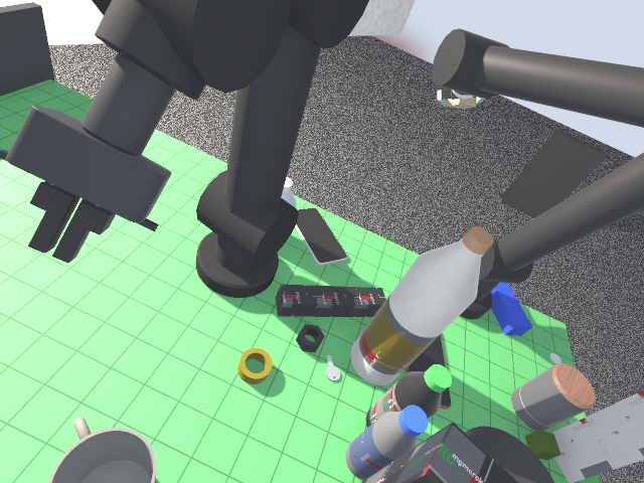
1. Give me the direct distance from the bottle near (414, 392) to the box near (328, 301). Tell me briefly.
My estimate is 0.222 m.
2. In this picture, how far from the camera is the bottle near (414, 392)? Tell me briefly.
Around 0.474 m.
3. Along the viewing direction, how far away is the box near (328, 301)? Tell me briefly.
I'd say 0.650 m.
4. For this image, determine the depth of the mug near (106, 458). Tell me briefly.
0.424 m from the camera.
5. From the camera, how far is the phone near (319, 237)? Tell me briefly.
It's roughly 0.801 m from the lens.
